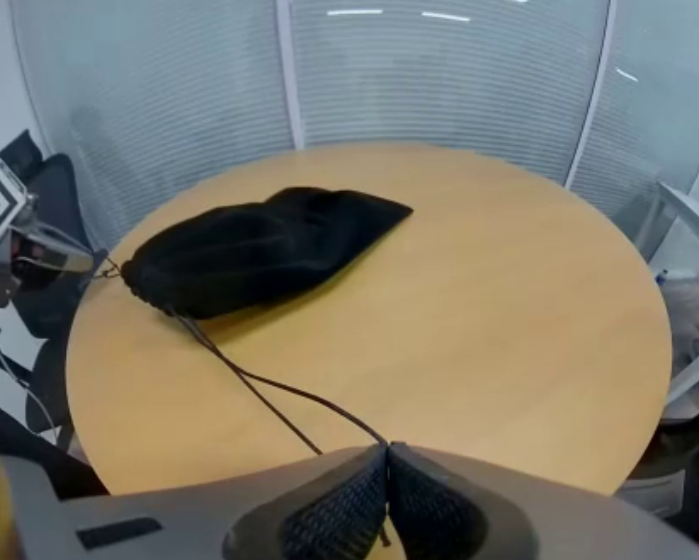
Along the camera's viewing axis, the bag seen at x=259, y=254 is 10.7 inches out.
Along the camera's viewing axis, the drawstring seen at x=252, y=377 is 7.3 inches out.
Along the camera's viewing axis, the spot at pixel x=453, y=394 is 6.1 inches out.
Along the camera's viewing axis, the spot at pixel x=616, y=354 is 6.0 inches out.
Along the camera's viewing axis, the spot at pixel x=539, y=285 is 9.1 inches out.
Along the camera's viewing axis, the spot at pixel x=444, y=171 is 21.2 inches out.
